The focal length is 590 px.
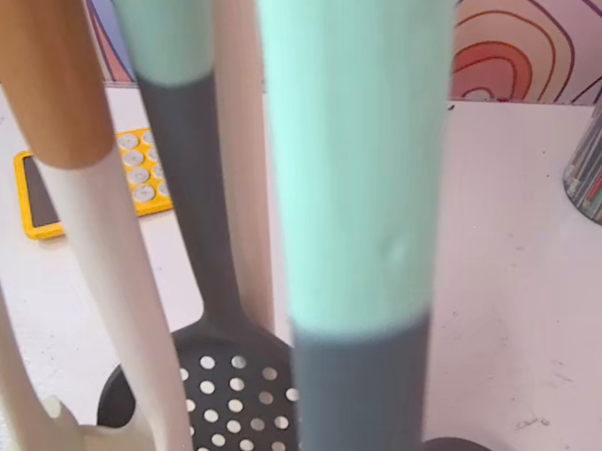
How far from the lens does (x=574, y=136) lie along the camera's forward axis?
550 millimetres

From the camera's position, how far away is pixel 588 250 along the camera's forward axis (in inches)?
18.63

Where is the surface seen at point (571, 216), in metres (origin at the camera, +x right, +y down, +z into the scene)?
(0.235, -0.007, 0.493)

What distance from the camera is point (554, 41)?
23.28 inches

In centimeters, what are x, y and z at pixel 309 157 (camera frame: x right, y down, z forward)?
(0.1, -0.5, 4.7)

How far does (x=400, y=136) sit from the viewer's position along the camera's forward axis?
4.6 cm

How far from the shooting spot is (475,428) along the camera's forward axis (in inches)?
15.19

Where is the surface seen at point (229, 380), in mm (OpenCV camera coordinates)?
(-27, 57, 237)

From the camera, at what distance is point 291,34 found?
0.143ft

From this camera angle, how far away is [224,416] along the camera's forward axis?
245mm

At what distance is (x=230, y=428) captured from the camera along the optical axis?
24.9cm

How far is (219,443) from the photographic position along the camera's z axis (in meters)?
0.25
